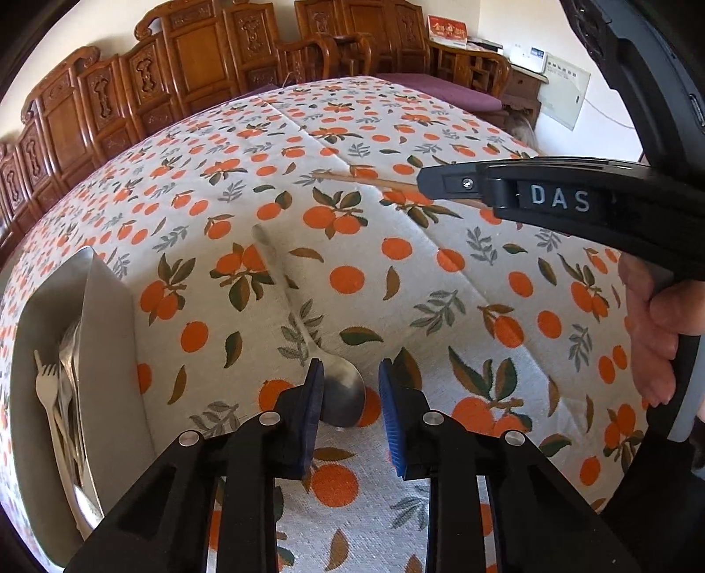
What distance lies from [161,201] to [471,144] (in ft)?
1.227

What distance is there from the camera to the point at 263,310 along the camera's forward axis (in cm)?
15.3

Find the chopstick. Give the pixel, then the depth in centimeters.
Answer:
[361, 180], 22.3 centimeters

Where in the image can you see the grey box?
[113, 335]

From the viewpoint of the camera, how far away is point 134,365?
5.02 inches

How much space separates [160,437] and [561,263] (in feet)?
1.001

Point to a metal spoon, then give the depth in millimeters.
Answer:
(339, 392), 120 millimeters

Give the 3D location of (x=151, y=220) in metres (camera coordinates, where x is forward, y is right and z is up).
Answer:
(0.211, -0.203, 0.081)

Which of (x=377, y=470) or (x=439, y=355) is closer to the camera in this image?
(x=377, y=470)

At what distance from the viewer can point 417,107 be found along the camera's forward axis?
357 millimetres

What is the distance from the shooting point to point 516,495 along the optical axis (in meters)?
0.043

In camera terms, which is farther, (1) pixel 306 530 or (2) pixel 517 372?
(2) pixel 517 372

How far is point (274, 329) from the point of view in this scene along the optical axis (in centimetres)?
14.6

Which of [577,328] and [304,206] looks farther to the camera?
[304,206]

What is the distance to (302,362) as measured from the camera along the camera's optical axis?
13.6 centimetres

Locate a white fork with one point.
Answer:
(49, 388)

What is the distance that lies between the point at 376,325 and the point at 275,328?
0.184 feet

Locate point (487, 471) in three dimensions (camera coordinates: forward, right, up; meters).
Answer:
(0.061, 0.040, -0.051)

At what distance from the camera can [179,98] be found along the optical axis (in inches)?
28.30

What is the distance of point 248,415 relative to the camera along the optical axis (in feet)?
0.394

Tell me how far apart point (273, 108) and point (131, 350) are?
43.3 centimetres
